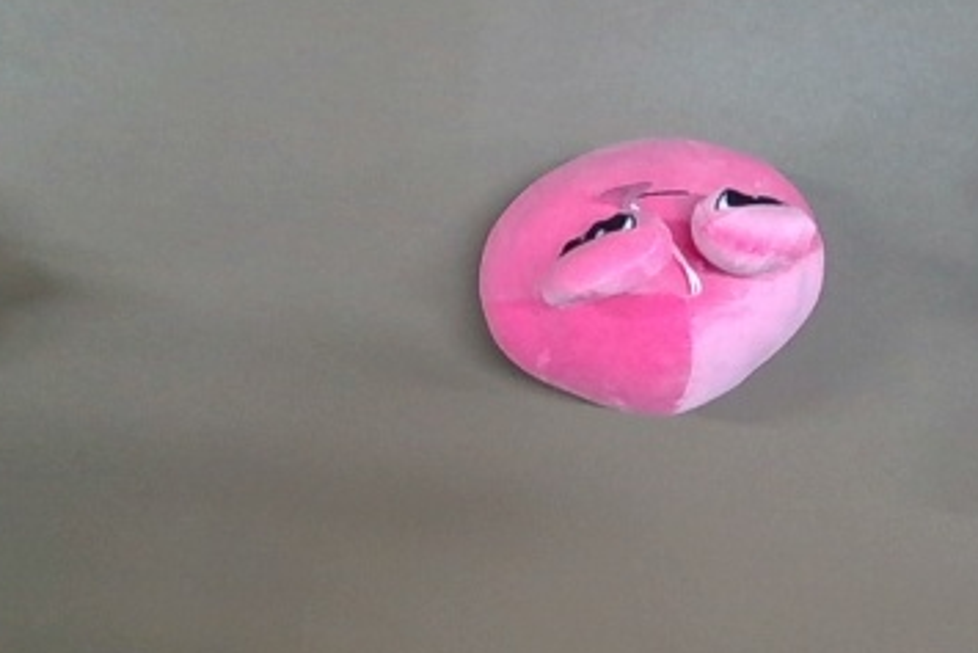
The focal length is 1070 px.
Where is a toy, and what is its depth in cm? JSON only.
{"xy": [646, 276], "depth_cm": 48.0}
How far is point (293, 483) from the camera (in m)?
0.689
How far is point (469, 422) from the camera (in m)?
0.680
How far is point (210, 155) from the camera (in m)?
0.655
